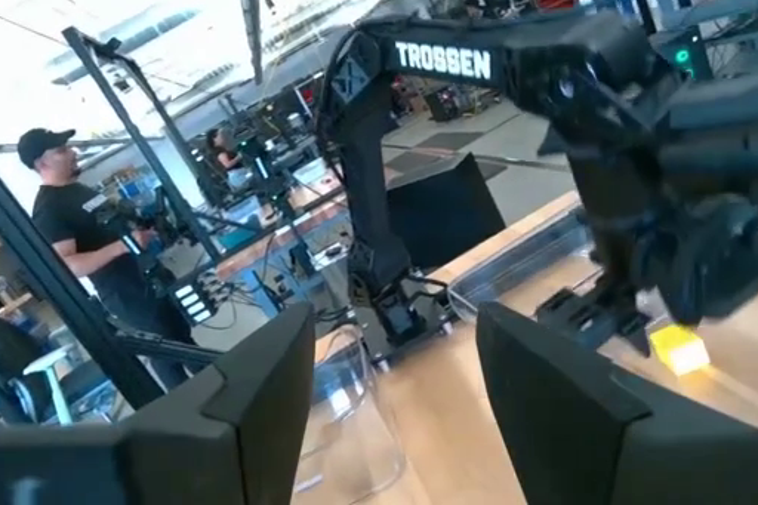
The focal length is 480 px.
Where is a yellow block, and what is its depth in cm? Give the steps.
Position in the image: (677, 342)
Edges: (669, 325), (689, 371)
Span in the image = √((689 - 669)² + (371 - 325)²) = 50 px
Physical span ≈ 4.3 cm
Distance = focal length · physical span / span in the image = 480 · 4.3 / 50 = 41.3 cm
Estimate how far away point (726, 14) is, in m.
2.937
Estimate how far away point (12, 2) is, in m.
3.751
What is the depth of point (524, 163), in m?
3.718
